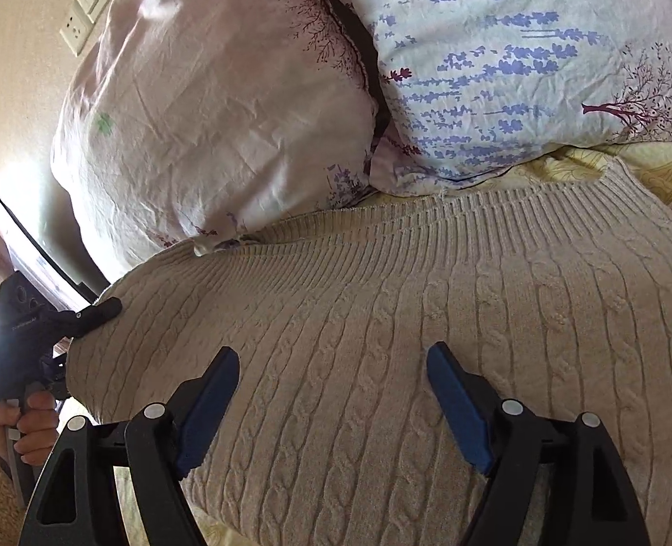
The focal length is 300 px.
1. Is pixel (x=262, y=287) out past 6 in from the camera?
Yes
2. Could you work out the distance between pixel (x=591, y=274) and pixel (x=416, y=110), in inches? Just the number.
6.3
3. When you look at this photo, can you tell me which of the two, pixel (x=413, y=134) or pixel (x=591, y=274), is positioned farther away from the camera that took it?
pixel (x=413, y=134)
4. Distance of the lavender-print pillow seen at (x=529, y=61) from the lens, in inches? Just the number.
4.6
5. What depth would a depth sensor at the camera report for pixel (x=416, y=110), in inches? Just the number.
7.4
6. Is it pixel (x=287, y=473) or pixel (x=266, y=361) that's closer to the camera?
pixel (x=287, y=473)
